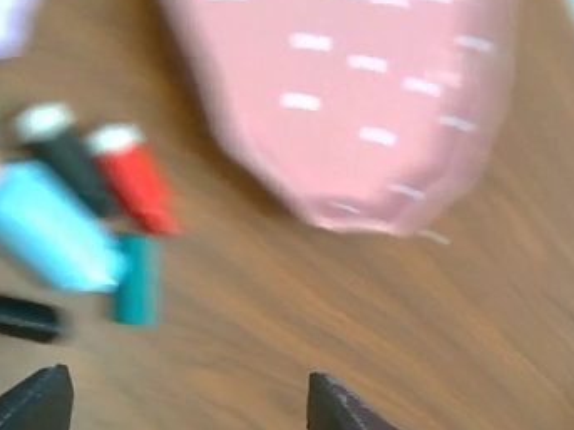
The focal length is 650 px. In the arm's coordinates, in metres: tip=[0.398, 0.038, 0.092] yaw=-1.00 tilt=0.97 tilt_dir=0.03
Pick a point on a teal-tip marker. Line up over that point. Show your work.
Teal-tip marker: pixel (136, 308)
Spot straight below the gripper: (56, 343)
Error right in the picture ≈ 0.028 m
Error up in the picture ≈ 0.009 m
Picture right, in the arm's axes = (cos(yaw), sin(yaw)) = (cos(-1.00), sin(-1.00)) = (0.540, -0.841)
Picture up, in the arm's axes = (-sin(yaw), cos(yaw)) = (0.841, 0.540)
Move = error right * picture right + error up * picture up = 0.028 * (0.540, -0.841) + 0.009 * (0.841, 0.540) = (0.023, -0.019) m
Goal = tip + move = (0.398, 0.038) + (0.023, -0.019) = (0.421, 0.019) m
Distance to move = sqrt(0.023^2 + (-0.019)^2) = 0.030 m
Already lined up (within 0.02 m)? 0.030 >= 0.02, so no
